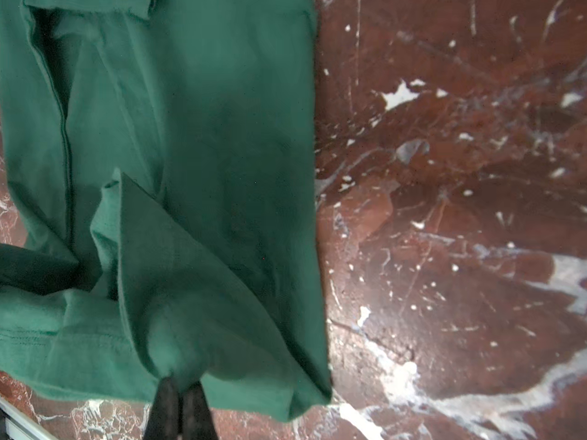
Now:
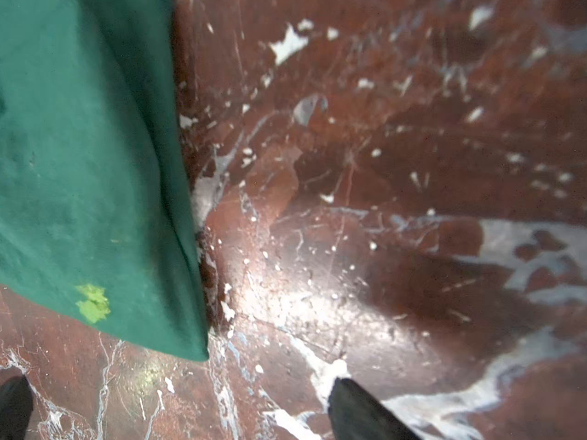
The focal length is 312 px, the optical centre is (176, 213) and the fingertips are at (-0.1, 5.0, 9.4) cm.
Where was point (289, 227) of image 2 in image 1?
[378, 246]
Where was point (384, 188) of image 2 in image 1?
[472, 221]
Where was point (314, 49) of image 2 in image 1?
[423, 103]
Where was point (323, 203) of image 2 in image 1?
[413, 228]
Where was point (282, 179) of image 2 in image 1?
[377, 205]
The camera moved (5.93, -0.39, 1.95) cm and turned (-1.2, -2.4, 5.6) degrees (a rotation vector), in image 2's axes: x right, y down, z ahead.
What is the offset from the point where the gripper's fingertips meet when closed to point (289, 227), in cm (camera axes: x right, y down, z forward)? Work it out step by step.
Match in image 1: (378, 246)
Lens distortion: small
Corrected for the turn = (378, 246) rotated by (1.2, 2.4, -5.6) degrees = (399, 219)
Parallax in x = 399 - 289 = 110 px
Pixels from centre = 399 - 176 = 223 px
Depth = (focal length * move right - pixels from centre * move ahead) / parallax = (312 * 5.93 - 223 * 1.95) / 110 = (1850.16 - 434.85) / 110 = 1415.31 / 110 = 12.9 cm
Right of the camera = (x - centre x) * depth / focal length = (289 - 176) * 12.9 / 312 = 4.7 cm
Down from the camera = (y - centre y) * depth / focal length = (227 - 213) * 12.9 / 312 = 0.6 cm
Offset = (right, down, depth) - fingertips = (4.7, 0.6, 12.9) - (-0.1, 5.0, 9.4) = (4.8, -4.4, 3.5) cm
Would the fingertips close on that exact spot? no
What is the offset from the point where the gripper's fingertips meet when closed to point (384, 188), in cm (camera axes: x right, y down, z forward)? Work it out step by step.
Match in image 1: (472, 221)
Lens distortion: small
Corrected for the turn = (472, 221) rotated by (1.2, 2.4, -5.6) degrees = (497, 184)
Parallax in x = 497 - 384 = 113 px
Pixels from centre = 497 - 176 = 321 px
Depth = (focal length * move right - pixels from centre * move ahead) / parallax = (312 * 5.93 - 321 * 1.95) / 113 = (1850.16 - 625.95) / 113 = 1224.21 / 113 = 10.8 cm
Right of the camera = (x - centre x) * depth / focal length = (384 - 176) * 10.8 / 312 = 7.2 cm
Down from the camera = (y - centre y) * depth / focal length = (188 - 213) * 10.8 / 312 = -0.9 cm
Offset = (right, down, depth) - fingertips = (7.2, -0.9, 10.8) - (-0.1, 5.0, 9.4) = (7.3, -5.9, 1.4) cm
Would the fingertips close on that exact spot? no
